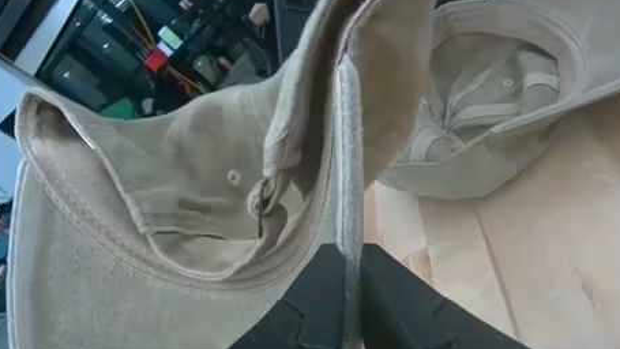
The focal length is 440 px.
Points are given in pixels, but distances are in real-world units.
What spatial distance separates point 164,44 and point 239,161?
4.365 m

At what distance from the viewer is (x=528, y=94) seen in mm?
370

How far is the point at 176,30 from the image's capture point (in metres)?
4.129

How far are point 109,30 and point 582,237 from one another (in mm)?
4620

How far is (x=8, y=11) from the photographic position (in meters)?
4.172

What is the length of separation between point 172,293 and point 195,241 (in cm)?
2.3

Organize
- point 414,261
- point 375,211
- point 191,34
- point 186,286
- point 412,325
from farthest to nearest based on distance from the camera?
point 191,34 > point 375,211 > point 414,261 > point 186,286 > point 412,325

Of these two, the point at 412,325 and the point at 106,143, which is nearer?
the point at 412,325

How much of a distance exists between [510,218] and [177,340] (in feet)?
0.778

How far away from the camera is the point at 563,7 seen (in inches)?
13.90

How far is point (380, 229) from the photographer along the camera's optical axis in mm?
400

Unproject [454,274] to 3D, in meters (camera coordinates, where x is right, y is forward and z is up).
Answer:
(0.103, 0.310, -0.071)

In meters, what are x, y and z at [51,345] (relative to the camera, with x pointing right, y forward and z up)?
(-0.106, 0.177, -0.070)

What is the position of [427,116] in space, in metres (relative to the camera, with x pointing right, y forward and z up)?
(0.112, 0.423, 0.055)

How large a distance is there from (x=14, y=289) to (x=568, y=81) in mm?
384

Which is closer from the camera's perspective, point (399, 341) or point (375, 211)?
point (399, 341)

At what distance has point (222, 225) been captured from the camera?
0.635 ft

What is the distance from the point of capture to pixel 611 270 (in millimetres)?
236

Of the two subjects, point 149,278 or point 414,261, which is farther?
point 414,261

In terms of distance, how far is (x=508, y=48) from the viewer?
0.407 metres

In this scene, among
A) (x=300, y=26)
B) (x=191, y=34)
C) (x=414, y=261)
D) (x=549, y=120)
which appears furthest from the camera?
(x=191, y=34)

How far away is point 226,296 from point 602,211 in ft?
0.753

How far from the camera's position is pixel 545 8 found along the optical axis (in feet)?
1.188
